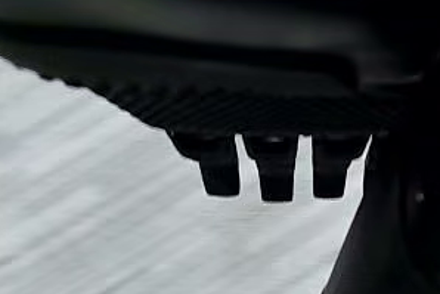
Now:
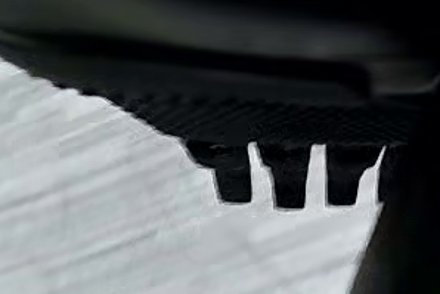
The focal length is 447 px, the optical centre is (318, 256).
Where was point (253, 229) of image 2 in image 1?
[248, 241]
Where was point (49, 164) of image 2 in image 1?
[21, 223]
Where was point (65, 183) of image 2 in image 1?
[42, 238]
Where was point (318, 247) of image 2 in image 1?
[314, 243]
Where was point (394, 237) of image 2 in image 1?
on the gripper
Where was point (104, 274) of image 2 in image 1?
out of view
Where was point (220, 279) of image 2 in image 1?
out of view
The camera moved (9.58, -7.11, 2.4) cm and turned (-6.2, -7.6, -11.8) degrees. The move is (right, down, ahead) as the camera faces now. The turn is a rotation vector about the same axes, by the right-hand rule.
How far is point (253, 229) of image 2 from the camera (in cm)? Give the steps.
Match in image 1: (248, 241)
Lens distortion: small
With the camera's turn undone = (248, 241) rotated by (6.2, 7.6, 11.8) degrees = (317, 185)
Disparity in x = 317 - 253 = 64 px
Pixels from centre = 317 - 318 = -1 px
Depth = (focal length * move right - pixels from centre * move ahead) / disparity = (447 * 9.58 - (-1) * 2.4) / 64 = (4282.26 - (-2.4)) / 64 = 4284.66 / 64 = 66.9 cm
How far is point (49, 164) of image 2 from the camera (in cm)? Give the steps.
Match in image 1: (21, 223)
Lens distortion: small
With the camera's turn undone = (21, 223) rotated by (6.2, 7.6, 11.8) degrees = (111, 127)
Disparity in x = 111 - 49 = 62 px
Pixels from centre = 111 - 318 = -207 px
Depth = (focal length * move right - pixels from centre * move ahead) / disparity = (447 * 9.58 - (-207) * 2.4) / 62 = (4282.26 - (-496.8)) / 62 = 4779.06 / 62 = 77.1 cm
